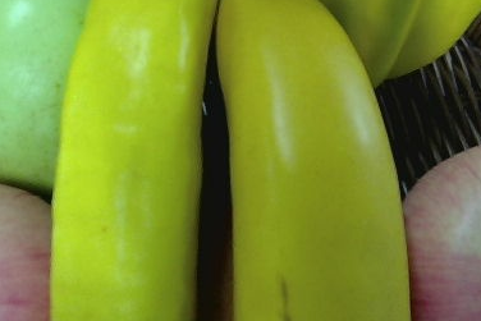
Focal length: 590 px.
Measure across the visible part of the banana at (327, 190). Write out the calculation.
Real size ≈ 3.9 cm
Edge pixels: (232, 196), (398, 186)
Size in pixels = √((398 − 232)² + (196 − 186)²) = 166 px
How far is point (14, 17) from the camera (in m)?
0.176
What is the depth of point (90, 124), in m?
0.143
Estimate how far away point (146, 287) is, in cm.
13.6
